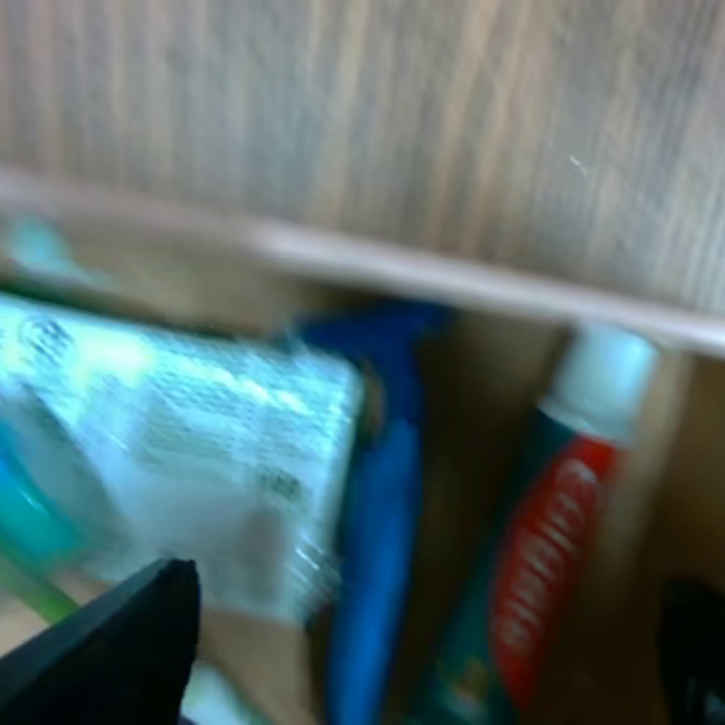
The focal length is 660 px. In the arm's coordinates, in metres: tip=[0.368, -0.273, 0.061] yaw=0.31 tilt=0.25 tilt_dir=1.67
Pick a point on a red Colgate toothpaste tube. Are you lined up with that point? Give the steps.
Red Colgate toothpaste tube: pixel (484, 683)
Where the gripper would land: (412, 484)
Gap right in the picture ≈ 0.016 m
Gap up in the picture ≈ -0.047 m
Picture right, in the arm's axes = (cos(yaw), sin(yaw)) = (cos(0.31), sin(0.31)) = (0.952, 0.305)
Picture up, in the arm's axes = (-sin(yaw), cos(yaw)) = (-0.305, 0.952)
Move = gap right * picture right + gap up * picture up = 0.016 * (0.952, 0.305) + (-0.047) * (-0.305, 0.952) = (0.030, -0.040) m
Goal = tip + move = (0.368, -0.273) + (0.030, -0.040) = (0.398, -0.313) m
Distance to move = sqrt(0.030^2 + (-0.040)^2) = 0.050 m
Lined up (within 0.02 m)? 0.050 >= 0.02, so no
